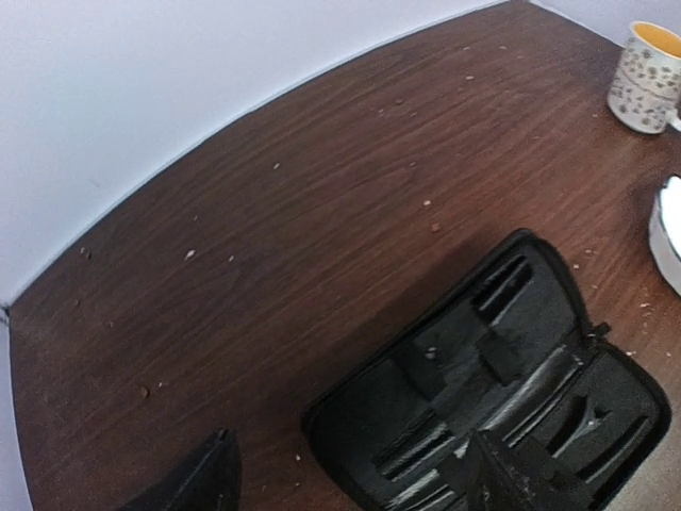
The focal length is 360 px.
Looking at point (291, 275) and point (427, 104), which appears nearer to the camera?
point (291, 275)

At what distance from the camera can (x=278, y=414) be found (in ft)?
0.87

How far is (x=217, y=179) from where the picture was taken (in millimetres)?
409

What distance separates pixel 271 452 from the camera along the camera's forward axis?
0.25 metres

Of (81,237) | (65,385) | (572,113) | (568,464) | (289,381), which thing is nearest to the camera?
(568,464)

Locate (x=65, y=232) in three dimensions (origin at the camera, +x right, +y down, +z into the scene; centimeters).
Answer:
(-44.8, -5.3, 44.0)

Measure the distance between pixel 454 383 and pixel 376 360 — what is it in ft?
0.19

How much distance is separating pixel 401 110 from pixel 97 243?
444 mm

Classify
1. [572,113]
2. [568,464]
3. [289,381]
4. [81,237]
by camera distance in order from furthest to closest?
[81,237] > [572,113] > [289,381] > [568,464]

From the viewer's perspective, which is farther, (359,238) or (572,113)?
(572,113)

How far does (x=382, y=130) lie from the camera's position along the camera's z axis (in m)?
0.39

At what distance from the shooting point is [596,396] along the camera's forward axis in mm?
213

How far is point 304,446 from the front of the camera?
0.25 m

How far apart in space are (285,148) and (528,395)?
1.187 feet

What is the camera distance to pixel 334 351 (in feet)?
0.93

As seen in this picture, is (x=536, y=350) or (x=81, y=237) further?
(x=81, y=237)

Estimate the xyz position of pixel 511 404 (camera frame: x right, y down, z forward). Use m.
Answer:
(0.116, 0.099, 0.226)

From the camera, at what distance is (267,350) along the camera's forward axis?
0.965ft

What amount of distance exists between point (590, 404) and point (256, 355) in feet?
0.90

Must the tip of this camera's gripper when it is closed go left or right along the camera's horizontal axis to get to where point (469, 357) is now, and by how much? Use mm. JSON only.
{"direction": "right", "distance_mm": 80}

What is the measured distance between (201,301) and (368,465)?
220mm

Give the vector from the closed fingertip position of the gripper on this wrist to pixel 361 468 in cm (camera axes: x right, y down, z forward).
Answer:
(0.7, 8.2, 11.9)

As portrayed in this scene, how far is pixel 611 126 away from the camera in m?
0.34

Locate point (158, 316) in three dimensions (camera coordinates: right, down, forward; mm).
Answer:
(-199, 53, 334)

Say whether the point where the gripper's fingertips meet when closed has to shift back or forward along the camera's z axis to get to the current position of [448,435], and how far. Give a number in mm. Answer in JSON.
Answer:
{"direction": "forward", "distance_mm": 125}

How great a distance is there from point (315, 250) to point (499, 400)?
205mm

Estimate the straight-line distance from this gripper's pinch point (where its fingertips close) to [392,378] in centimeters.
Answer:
13.0
